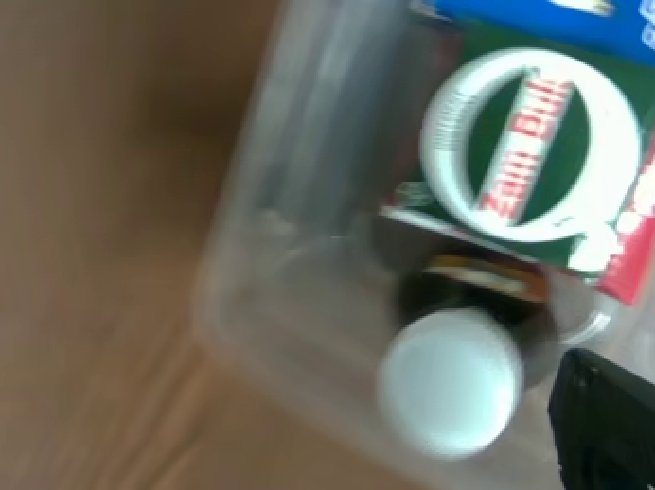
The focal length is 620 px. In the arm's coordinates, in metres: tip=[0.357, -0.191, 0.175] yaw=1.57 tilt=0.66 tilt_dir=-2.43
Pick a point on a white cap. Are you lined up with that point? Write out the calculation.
White cap: at (449, 381)
Spot straight below the gripper: (440, 257)
Error right in the picture ~ 0.020 m
Error up in the picture ~ -0.017 m
Picture right, in the arm's axes = (cos(yaw), sin(yaw)) = (cos(1.57), sin(1.57)) = (0.001, 1.000)
Picture up, in the arm's axes = (-sin(yaw), cos(yaw)) = (-1.000, 0.001)
Move = error right * picture right + error up * picture up = 0.020 * (0.001, 1.000) + (-0.017) * (-1.000, 0.001) = (0.017, 0.020) m
Goal = tip + move = (0.357, -0.191) + (0.017, 0.020) = (0.374, -0.171) m
Distance to move = sqrt(0.017**2 + 0.020**2) = 0.026 m
Lined up (within 0.02 m)? 0.026 >= 0.02, so no
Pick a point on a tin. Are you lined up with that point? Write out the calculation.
Tin: at (529, 140)
Spot straight below the gripper: (440, 257)
Error right in the picture ~ 0.037 m
Error up in the picture ~ 0.046 m
Picture right, in the arm's axes = (cos(yaw), sin(yaw)) = (cos(1.57), sin(1.57)) = (0.001, 1.000)
Picture up, in the arm's axes = (-sin(yaw), cos(yaw)) = (-1.000, 0.001)
Move = error right * picture right + error up * picture up = 0.037 * (0.001, 1.000) + 0.046 * (-1.000, 0.001) = (-0.046, 0.037) m
Goal = tip + move = (0.357, -0.191) + (-0.046, 0.037) = (0.311, -0.154) m
Distance to move = sqrt((-0.046)**2 + 0.037**2) = 0.059 m
Lined up (within 0.02 m)? 0.059 >= 0.02, so no
